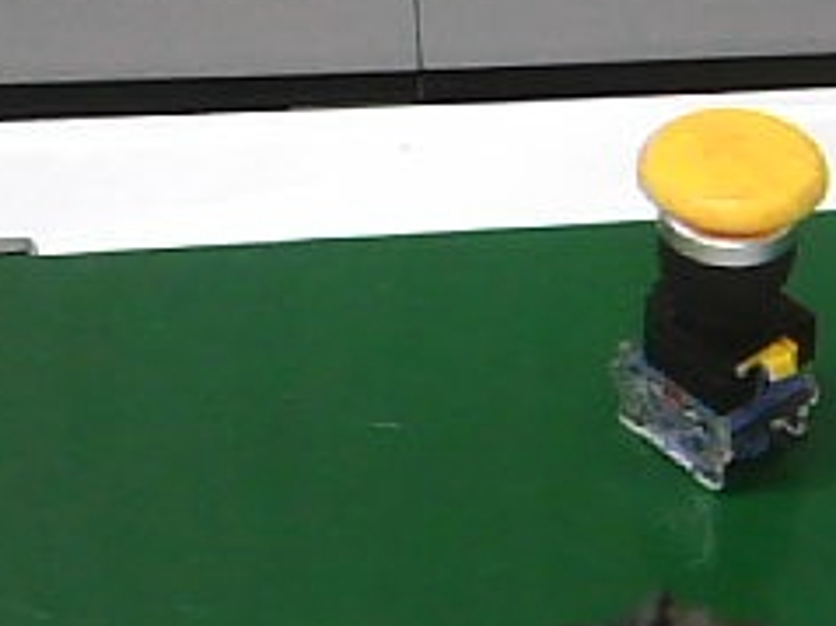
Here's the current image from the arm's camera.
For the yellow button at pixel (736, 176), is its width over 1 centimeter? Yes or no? yes
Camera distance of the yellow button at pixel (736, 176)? 33 centimeters
